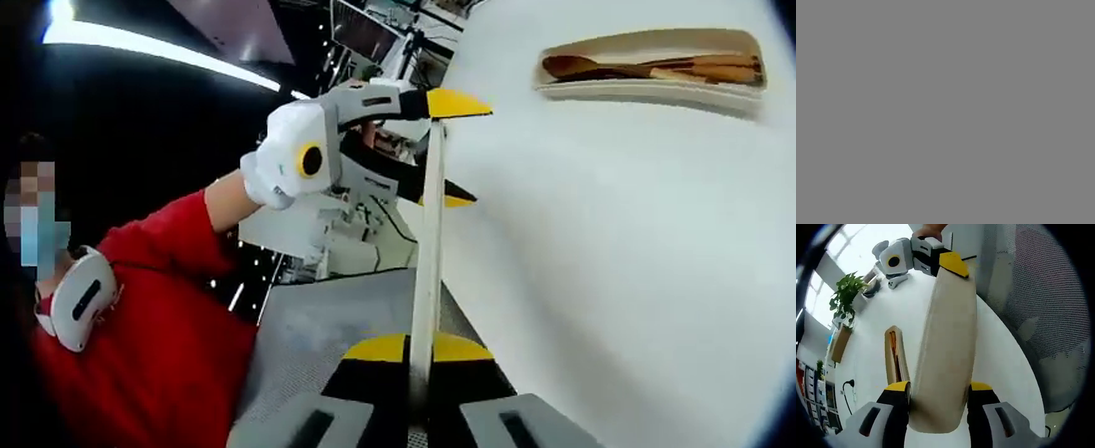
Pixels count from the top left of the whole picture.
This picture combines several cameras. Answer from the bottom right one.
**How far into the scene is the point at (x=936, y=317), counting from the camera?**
9.4 centimeters

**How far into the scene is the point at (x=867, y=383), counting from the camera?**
25.0 centimeters

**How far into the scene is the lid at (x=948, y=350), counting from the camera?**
8.7 centimeters

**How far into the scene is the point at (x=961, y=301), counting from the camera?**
10.3 centimeters

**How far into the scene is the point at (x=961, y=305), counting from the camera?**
10.2 centimeters

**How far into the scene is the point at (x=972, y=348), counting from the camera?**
9.2 centimeters

